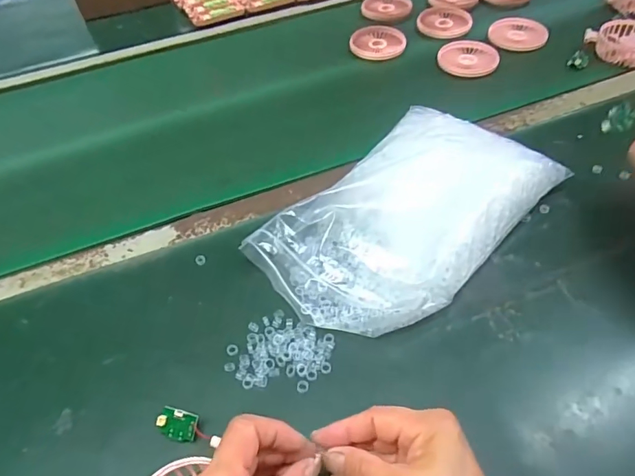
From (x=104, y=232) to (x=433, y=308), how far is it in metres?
0.38

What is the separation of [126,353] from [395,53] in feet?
1.95

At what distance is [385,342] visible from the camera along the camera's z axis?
1.367ft

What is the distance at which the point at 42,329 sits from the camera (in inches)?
16.94

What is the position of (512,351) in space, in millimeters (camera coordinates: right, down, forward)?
(170, 100, 401)

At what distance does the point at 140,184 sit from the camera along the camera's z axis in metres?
0.57

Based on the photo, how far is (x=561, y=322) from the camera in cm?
41.8

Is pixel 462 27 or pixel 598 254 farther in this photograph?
pixel 462 27

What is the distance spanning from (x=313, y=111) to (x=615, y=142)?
1.253ft

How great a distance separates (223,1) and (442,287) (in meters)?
0.74

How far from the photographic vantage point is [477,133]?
1.614 feet

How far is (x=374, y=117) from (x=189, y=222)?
29.1 cm

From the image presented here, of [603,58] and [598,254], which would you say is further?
[603,58]

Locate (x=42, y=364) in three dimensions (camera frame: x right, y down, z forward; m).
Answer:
(-0.243, 0.112, 0.406)

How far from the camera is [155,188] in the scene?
566 millimetres

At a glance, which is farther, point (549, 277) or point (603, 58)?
point (603, 58)

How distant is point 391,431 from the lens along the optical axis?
280 millimetres

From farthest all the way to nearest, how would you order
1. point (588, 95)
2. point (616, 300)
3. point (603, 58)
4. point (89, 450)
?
1. point (603, 58)
2. point (588, 95)
3. point (616, 300)
4. point (89, 450)

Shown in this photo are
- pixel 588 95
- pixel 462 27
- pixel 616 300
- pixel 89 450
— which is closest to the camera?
pixel 89 450

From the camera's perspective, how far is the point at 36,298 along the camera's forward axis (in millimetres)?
461

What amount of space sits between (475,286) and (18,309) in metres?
0.45

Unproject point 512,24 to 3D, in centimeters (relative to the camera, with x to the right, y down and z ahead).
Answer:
(32.0, -35.0, 75.3)

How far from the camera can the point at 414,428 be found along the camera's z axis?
27.2 cm
